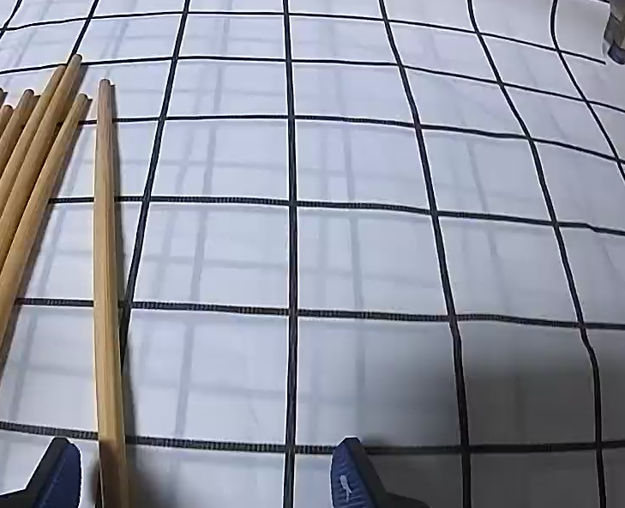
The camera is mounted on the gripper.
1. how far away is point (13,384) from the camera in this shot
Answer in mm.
125 mm
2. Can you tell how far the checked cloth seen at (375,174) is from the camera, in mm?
178 mm
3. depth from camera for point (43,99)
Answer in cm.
18.5 cm
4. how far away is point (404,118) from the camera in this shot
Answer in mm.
196 mm
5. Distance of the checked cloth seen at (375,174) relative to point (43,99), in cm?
13.1 cm
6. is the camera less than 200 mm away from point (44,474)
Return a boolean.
True
